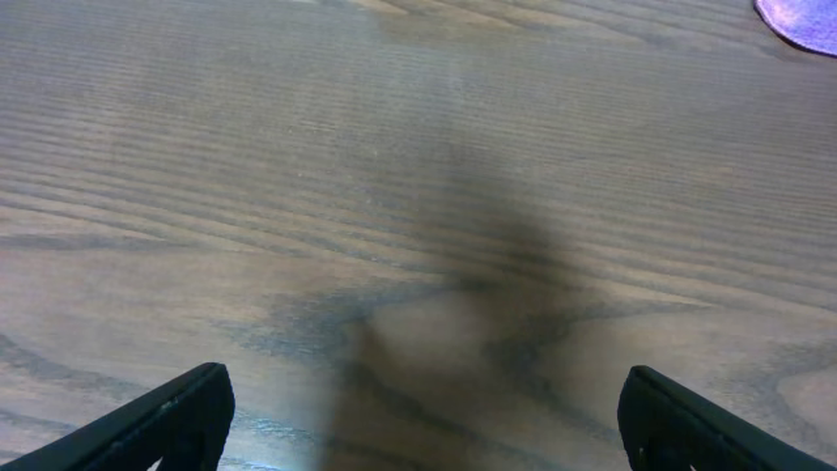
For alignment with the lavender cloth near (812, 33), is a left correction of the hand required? No.
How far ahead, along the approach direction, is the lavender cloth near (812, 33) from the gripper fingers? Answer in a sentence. Looking down the gripper's axis, the fingertips are behind the lavender cloth near (812, 33) by 248 mm.
